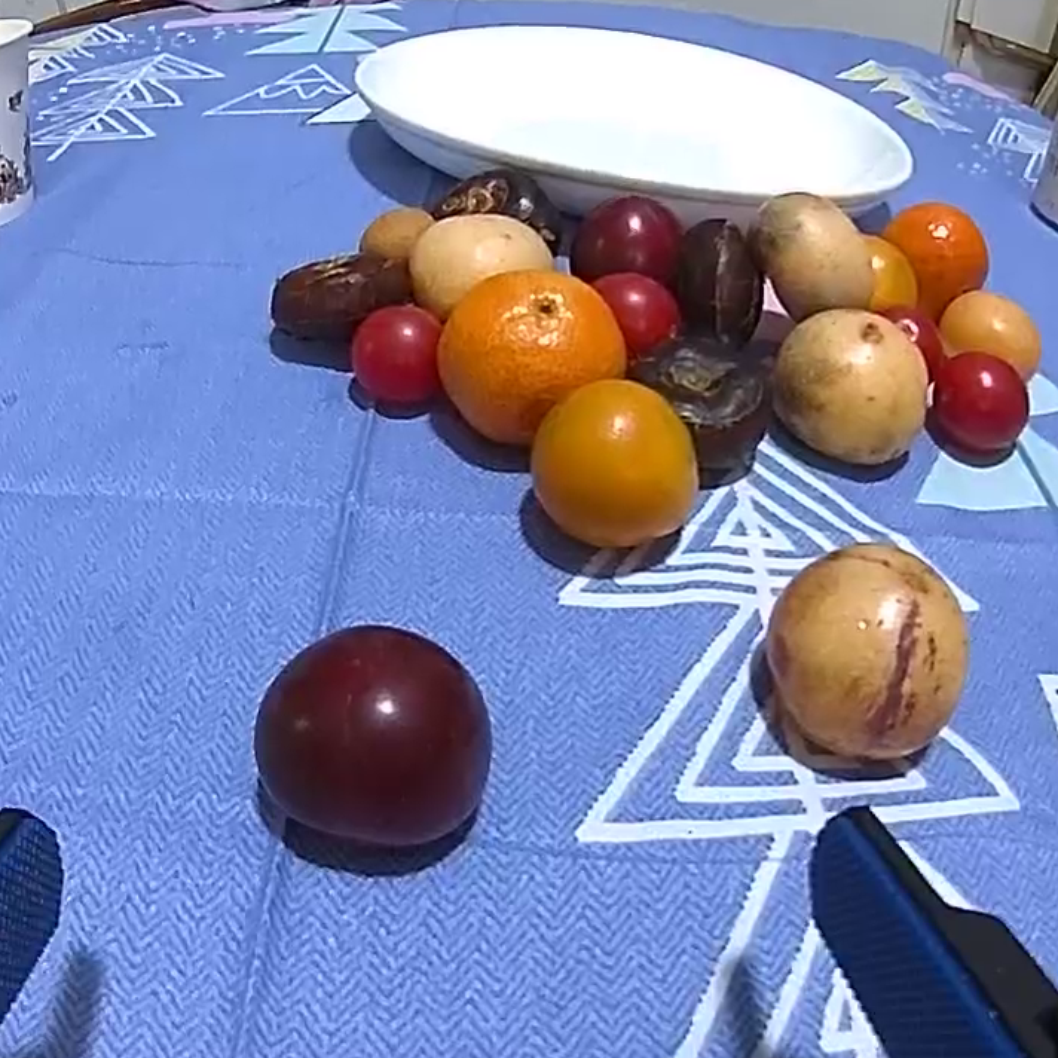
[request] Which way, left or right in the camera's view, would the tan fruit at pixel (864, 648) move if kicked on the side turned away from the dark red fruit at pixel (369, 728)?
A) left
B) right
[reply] A) left
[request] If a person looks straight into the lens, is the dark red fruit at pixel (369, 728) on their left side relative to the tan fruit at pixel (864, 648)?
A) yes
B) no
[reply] B) no
